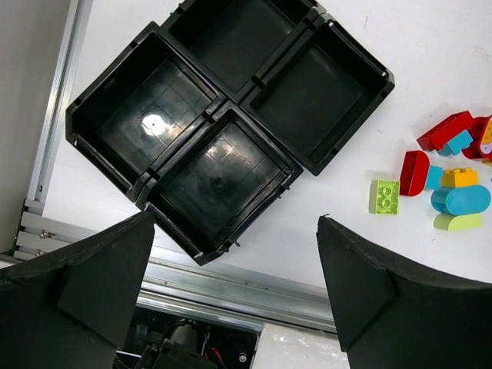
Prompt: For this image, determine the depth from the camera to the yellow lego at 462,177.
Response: 40.4 centimeters

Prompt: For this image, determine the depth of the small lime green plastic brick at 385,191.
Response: 42.0 centimeters

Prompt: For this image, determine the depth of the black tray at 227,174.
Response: 42.2 centimeters

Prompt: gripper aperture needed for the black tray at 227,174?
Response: 11.6 centimeters

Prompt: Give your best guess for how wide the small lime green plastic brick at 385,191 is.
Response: 3.6 centimeters

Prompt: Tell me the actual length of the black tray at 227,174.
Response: 17.4 centimeters

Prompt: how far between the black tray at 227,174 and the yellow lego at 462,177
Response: 31.8 centimeters

